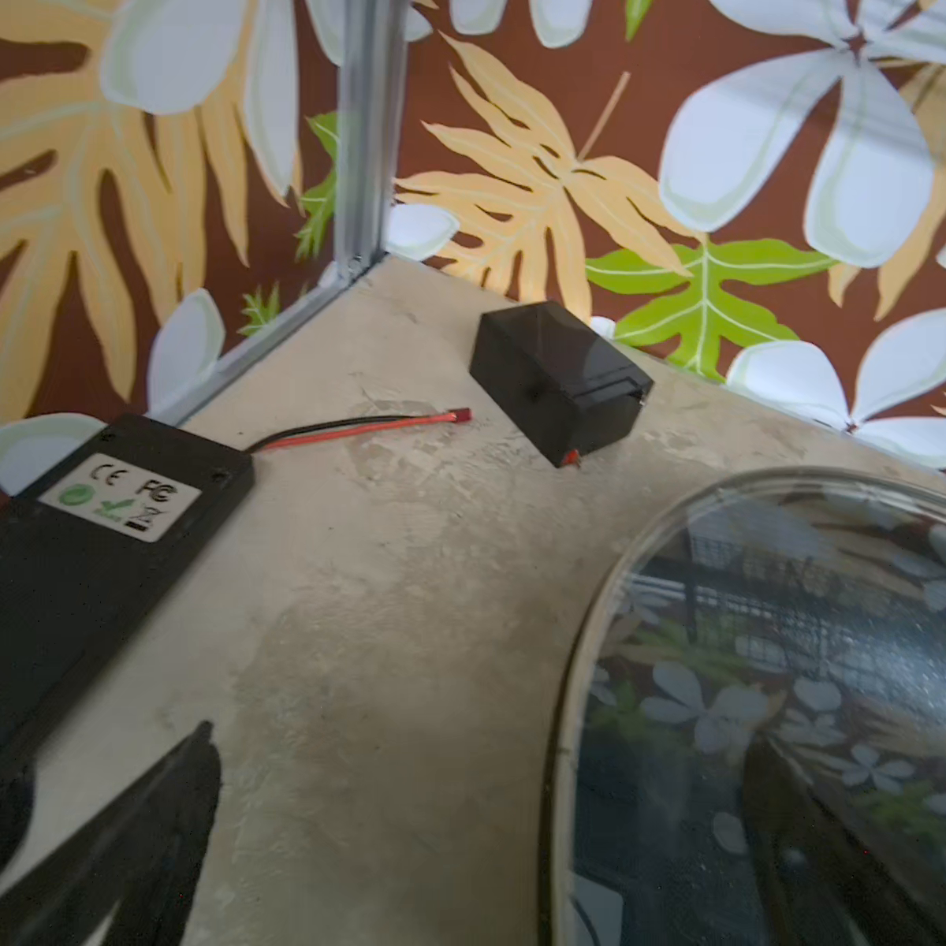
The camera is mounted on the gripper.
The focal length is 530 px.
Which would need a smaller patch of clear table to be put down, the small black box seen at [566, 385] or the white label seen at [109, 490]?
(A) the white label (B) the small black box
-> (A)
Tapping the white label seen at [109, 490] on its left edge sends it which way, away from the centre or toward the centre of the image?
(A) away from the centre (B) toward the centre
-> (B)
At the same range, which of the white label seen at [109, 490] or the small black box seen at [566, 385] would return fewer points to a depth camera?
(A) the white label (B) the small black box
-> (A)
Were the white label seen at [109, 490] exchanged with an item placed at the very middle of the picture, in which direction, left or right, would the white label seen at [109, 490] be carried?
(A) right (B) left
-> (A)
